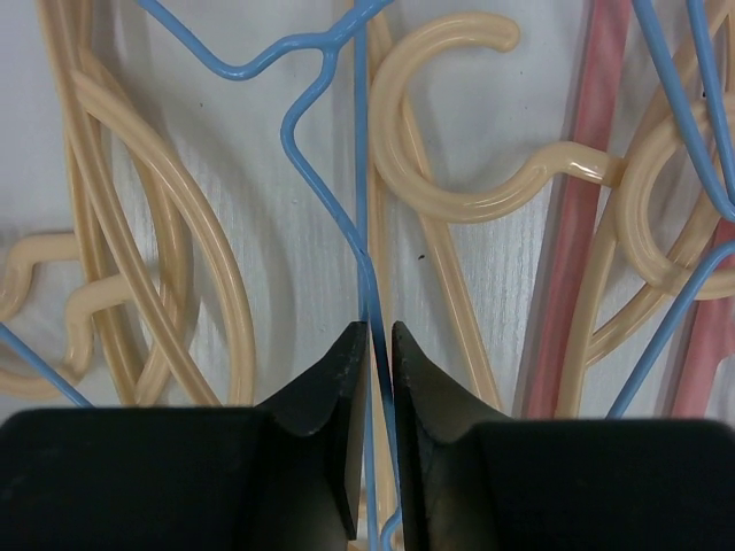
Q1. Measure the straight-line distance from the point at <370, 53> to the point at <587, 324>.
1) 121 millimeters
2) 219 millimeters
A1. 1

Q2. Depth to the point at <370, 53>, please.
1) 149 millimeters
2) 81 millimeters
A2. 1

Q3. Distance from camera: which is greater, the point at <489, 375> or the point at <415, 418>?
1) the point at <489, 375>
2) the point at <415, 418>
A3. 1

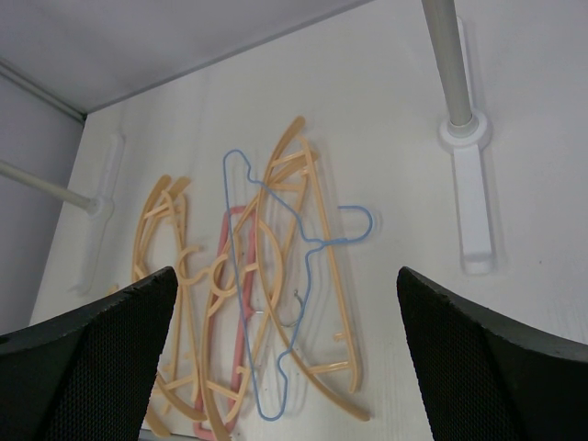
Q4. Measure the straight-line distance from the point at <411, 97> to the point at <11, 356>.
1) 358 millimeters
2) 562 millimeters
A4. 2

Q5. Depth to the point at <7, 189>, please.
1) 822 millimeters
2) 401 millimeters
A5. 1

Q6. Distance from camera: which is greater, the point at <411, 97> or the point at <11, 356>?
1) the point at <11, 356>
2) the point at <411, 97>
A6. 2

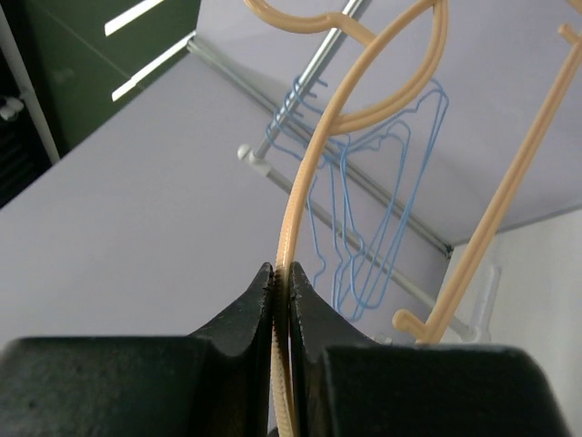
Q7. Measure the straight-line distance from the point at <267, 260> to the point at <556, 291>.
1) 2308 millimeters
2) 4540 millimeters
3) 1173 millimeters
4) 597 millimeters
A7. 4

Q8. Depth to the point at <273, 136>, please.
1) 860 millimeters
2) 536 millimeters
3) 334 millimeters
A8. 2

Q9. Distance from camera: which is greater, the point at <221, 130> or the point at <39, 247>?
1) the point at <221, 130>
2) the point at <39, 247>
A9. 1

